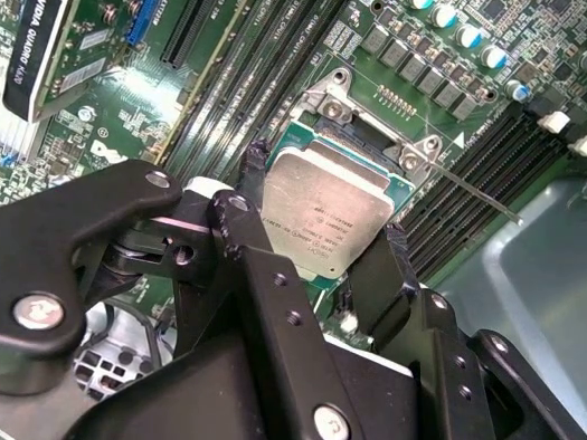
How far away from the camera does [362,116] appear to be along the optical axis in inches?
8.04

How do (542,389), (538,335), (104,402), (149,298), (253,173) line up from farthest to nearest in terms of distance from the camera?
1. (149,298)
2. (538,335)
3. (253,173)
4. (542,389)
5. (104,402)

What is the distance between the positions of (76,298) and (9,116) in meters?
0.188

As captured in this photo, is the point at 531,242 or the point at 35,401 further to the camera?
the point at 531,242

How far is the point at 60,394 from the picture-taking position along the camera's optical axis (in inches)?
2.38

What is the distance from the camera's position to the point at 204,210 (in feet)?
0.375

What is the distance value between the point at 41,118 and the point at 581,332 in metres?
0.221

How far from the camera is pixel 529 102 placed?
0.657 ft

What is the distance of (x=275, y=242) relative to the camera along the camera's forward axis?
15.0 cm

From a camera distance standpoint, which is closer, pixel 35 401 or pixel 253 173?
pixel 35 401

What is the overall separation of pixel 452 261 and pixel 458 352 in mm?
160

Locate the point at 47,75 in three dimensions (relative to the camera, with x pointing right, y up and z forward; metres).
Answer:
(-0.077, 0.045, 0.138)

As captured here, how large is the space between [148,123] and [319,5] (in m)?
0.097

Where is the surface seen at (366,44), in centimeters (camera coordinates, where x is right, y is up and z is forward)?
(3.1, 7.5, 19.1)

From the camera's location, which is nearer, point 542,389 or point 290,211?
point 542,389

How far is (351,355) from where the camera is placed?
3.51 inches

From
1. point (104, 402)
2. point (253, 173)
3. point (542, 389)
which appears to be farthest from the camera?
point (253, 173)

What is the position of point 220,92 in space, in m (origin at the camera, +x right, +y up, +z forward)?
(-0.034, 0.059, 0.207)

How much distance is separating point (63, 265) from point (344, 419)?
0.049m

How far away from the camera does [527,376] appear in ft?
0.345

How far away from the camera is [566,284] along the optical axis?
0.193 metres

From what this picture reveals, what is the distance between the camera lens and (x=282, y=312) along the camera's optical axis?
78 millimetres

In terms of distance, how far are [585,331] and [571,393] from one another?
0.085 ft
